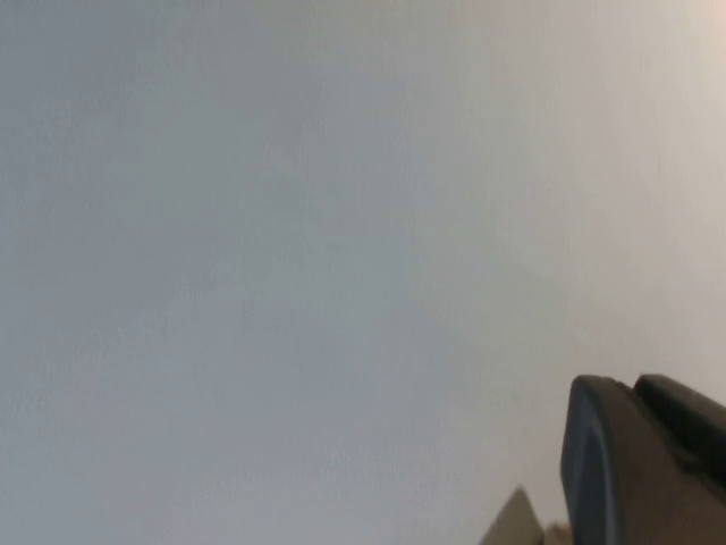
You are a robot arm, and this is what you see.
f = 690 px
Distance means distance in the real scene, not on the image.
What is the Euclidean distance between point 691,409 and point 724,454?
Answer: 1 centimeter
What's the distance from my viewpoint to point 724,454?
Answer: 9 centimeters
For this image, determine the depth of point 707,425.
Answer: 9 centimeters
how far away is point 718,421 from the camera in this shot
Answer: 9 centimeters
